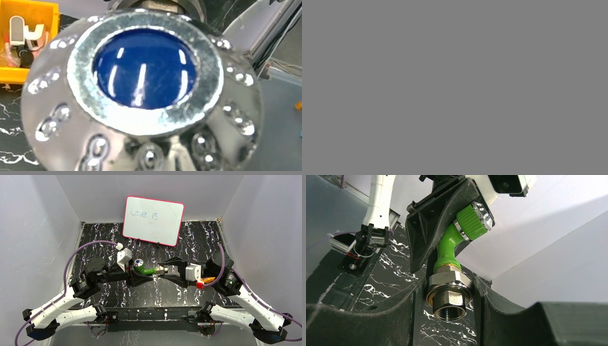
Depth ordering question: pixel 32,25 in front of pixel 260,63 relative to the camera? yes
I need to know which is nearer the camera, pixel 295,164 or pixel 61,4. pixel 295,164
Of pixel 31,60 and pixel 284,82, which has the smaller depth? pixel 31,60
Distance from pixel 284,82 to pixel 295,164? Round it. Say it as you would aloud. twenty-five centimetres
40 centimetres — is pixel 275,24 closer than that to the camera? no
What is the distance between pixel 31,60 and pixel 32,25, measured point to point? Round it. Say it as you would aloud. nine centimetres
